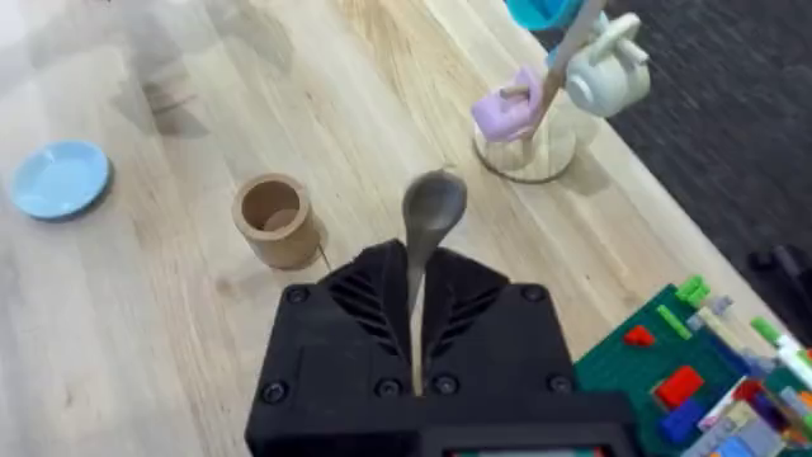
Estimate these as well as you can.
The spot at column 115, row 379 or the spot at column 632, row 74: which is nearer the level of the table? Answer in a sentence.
The one that's lower is the spot at column 115, row 379.

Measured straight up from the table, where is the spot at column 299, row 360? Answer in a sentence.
Measured up from the table, the spot at column 299, row 360 is at 27.7 cm.

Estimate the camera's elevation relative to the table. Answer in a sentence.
The camera is 37.5 cm above the table.

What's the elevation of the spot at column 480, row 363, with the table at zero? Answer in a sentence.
Relative to the table, the height of the spot at column 480, row 363 is 28.0 cm.

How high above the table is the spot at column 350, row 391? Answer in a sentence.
Measured up from the table, the spot at column 350, row 391 is at 28.3 cm.

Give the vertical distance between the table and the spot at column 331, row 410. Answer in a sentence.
Relative to the table, the height of the spot at column 331, row 410 is 28.7 cm.

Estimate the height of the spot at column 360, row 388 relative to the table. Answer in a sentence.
Relative to the table, the height of the spot at column 360, row 388 is 28.3 cm.

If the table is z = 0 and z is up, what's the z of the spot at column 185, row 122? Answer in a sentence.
Relative to the table, the height of the spot at column 185, row 122 is 0.0 cm.

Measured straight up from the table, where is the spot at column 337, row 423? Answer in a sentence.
The spot at column 337, row 423 is 28.9 cm above the table.

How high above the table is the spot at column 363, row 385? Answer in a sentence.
The spot at column 363, row 385 is 28.2 cm above the table.

